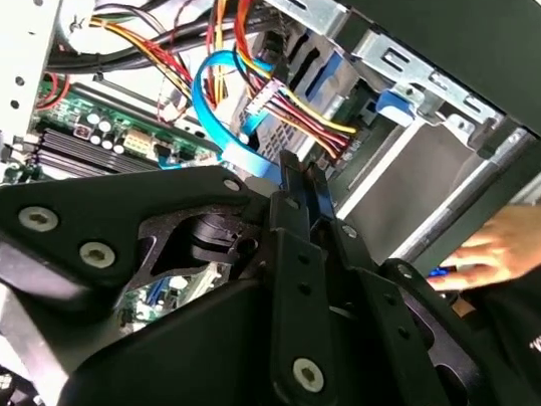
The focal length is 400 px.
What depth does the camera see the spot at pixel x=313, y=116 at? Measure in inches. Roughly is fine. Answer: 7
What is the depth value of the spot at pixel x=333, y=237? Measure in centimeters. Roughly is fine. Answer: 13
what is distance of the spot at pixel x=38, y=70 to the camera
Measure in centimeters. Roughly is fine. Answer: 14
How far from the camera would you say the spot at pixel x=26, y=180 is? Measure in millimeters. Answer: 326
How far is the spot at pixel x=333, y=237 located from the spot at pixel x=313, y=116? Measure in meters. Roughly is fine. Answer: 0.07
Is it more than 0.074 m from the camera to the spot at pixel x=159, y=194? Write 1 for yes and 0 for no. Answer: 1
